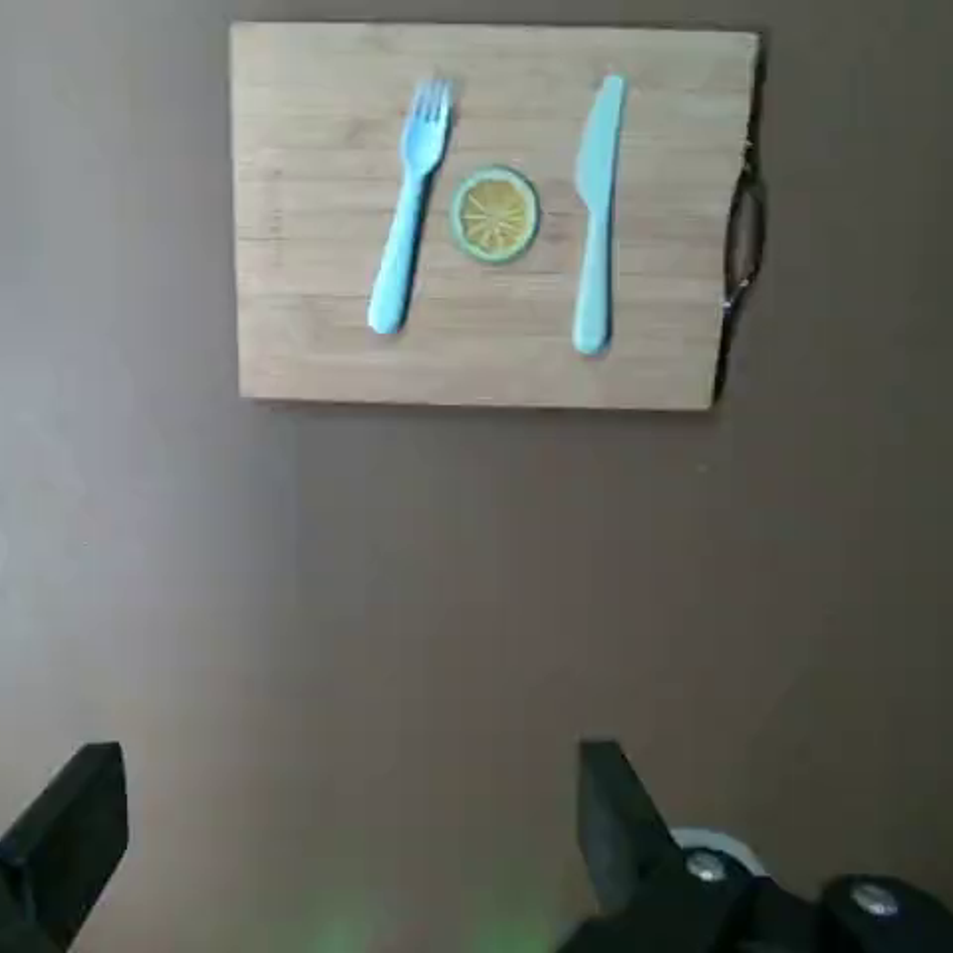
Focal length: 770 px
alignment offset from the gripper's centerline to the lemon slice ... right 0.073 meters and up 0.187 meters
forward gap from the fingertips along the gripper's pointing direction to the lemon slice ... 0.373 meters
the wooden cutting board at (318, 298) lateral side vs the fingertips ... left
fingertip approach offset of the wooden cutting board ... 0.386 meters
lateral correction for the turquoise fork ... right 0.011 meters
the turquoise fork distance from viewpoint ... 0.502 meters
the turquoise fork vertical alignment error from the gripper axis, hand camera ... up 0.191 meters
